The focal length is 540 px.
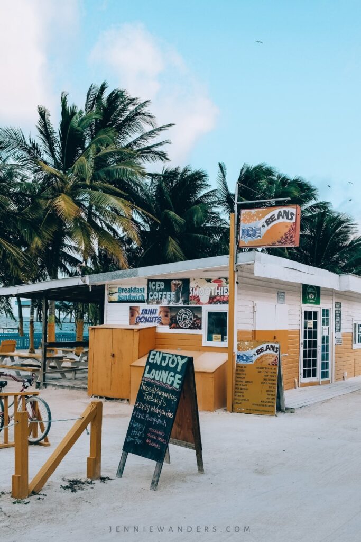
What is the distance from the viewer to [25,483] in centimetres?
514

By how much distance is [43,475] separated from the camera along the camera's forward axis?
17.6 feet

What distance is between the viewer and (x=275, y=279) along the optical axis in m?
11.6

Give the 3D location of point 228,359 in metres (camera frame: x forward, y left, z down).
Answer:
(10.71, -0.95, 1.76)

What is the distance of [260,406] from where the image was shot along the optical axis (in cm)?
1022

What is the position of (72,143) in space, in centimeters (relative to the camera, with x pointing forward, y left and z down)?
(2233, 449, -530)

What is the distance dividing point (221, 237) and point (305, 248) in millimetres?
6250

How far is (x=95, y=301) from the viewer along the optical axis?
58.9 ft

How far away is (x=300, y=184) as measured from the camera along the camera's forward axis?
35.2 metres

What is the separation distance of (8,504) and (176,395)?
2.02 meters

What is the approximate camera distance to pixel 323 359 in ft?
49.5

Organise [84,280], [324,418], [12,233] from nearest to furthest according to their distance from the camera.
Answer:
1. [324,418]
2. [84,280]
3. [12,233]

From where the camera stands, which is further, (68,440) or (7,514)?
(68,440)

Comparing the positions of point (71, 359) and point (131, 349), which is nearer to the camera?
point (131, 349)

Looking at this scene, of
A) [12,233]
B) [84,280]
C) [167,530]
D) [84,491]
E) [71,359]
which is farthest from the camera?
[12,233]

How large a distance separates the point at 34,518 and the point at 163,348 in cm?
746

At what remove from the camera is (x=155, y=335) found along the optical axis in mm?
12148

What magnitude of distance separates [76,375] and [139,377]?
19.7 feet

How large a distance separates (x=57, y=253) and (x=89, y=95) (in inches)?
324

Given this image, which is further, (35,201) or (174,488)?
(35,201)

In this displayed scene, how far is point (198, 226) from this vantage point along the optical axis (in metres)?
27.5

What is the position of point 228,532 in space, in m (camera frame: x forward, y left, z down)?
(4.48, -0.40, 2.18)

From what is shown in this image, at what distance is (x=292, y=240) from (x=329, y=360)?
22.0 ft
